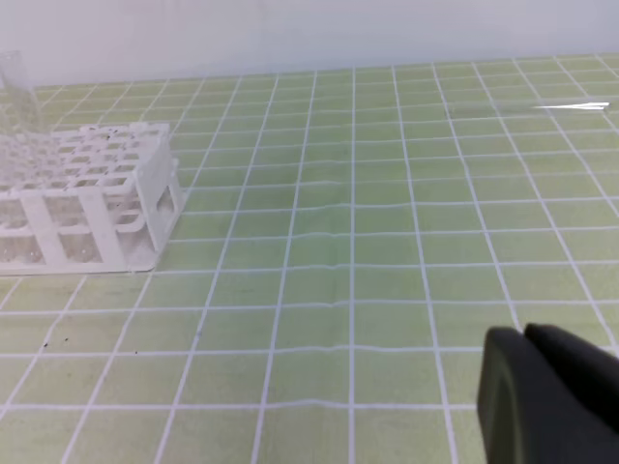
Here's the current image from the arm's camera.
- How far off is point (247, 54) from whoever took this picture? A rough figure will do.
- About 73cm from the camera.
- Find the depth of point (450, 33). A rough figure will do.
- About 68cm from the camera.
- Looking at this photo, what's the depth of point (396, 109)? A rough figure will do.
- It's about 60cm away.
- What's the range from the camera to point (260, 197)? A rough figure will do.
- It's about 48cm away.
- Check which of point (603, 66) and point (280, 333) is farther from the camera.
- Point (603, 66) is the more distant one.
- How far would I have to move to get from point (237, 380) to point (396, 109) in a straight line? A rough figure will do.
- Best guess: 37cm.
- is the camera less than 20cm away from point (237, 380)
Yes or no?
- No
